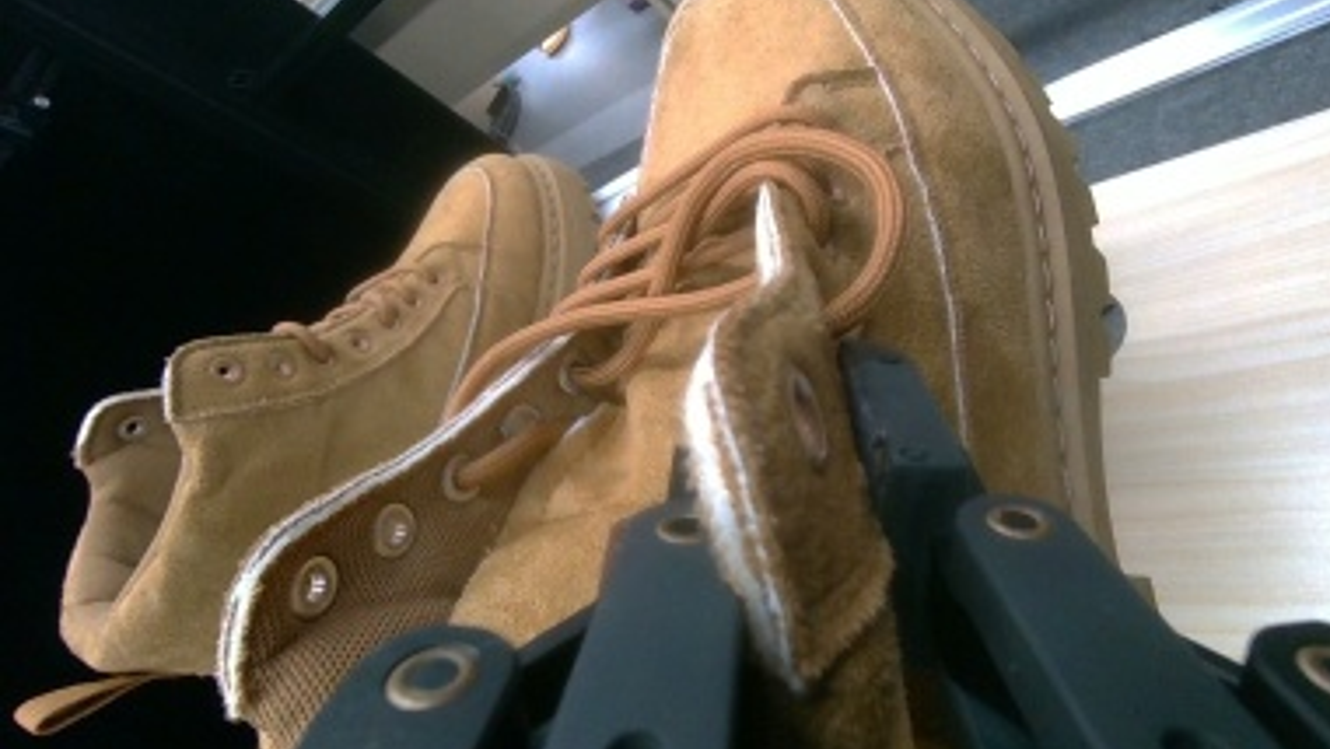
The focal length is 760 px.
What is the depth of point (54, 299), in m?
1.220
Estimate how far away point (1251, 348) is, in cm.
33.2
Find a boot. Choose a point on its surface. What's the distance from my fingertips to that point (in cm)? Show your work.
Where the fingertips would meet: at (799, 408), depth ≈ 11.2 cm
Boot: at (292, 407), depth ≈ 25.0 cm
Ahead = object depth - fingertip depth = 25.0 - 11.2 = 13.8 cm
Right of the fingertips ≈ -15.6 cm
Down from the fingertips ≈ 1.0 cm
Total distance = √(ahead² + right² + down²) = √(13.8² + (-15.6)² + 1.0²) = 20.9 cm
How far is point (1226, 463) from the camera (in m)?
0.324
